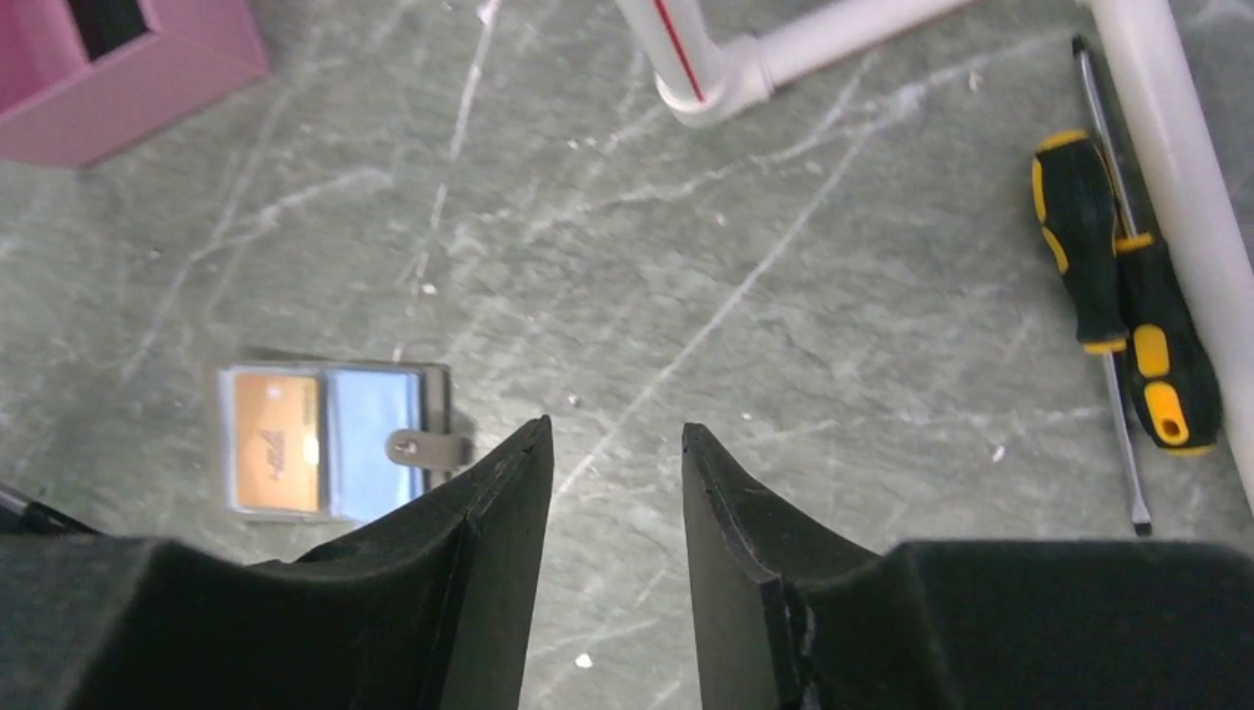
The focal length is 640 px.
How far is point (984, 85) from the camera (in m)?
0.313
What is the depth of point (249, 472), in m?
0.405
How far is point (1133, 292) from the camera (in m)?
0.292
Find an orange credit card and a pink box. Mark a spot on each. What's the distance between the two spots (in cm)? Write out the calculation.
Orange credit card: at (275, 398), depth ≈ 39.8 cm
Pink box: at (80, 104), depth ≈ 36.6 cm
Offset across the image ≈ 19.6 cm
Depth offset = 39.8 − 36.6 = 3.2 cm
Total distance = √(offset across the image² + depth offset²) = √(19.6² + 3.2²) = 19.9 cm
